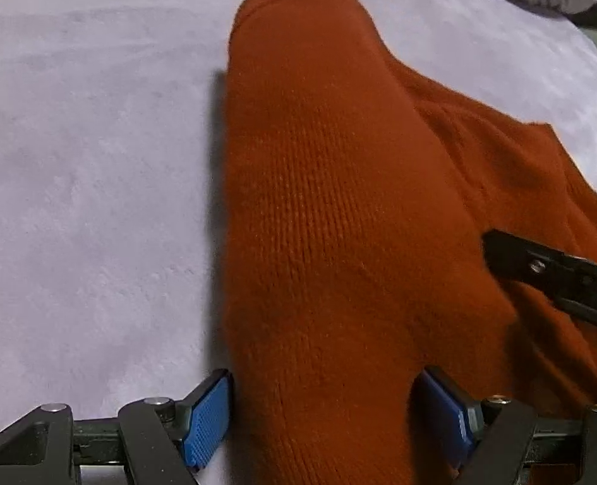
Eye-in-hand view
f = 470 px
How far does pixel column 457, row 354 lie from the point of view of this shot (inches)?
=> 5.6 inches
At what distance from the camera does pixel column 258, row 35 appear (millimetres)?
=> 205 millimetres
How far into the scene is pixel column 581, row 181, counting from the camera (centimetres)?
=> 28.7 centimetres
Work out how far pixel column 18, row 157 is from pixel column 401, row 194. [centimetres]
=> 17.2 centimetres
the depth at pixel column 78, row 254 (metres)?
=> 0.175 metres
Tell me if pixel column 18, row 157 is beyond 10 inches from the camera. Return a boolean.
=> False
